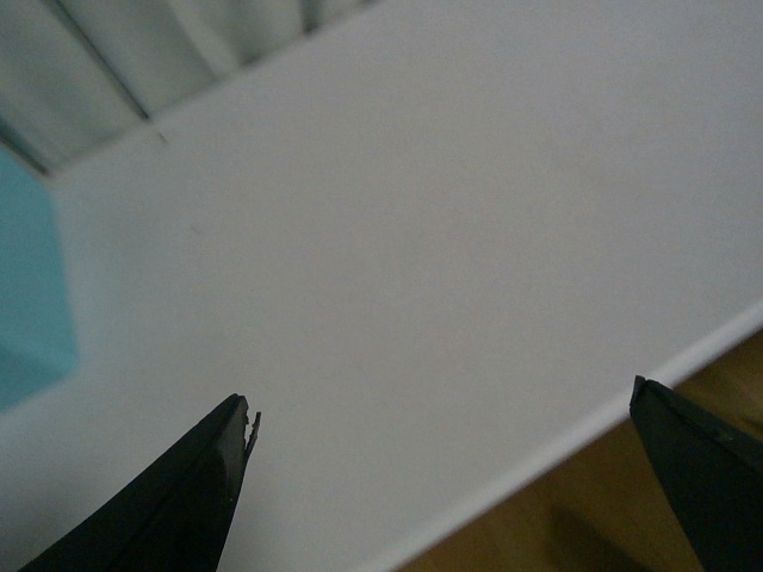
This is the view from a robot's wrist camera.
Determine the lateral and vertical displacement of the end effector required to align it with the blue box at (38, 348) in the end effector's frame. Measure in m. 0.251 m to the left; 0.131 m down
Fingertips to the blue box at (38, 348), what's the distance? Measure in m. 0.341 m
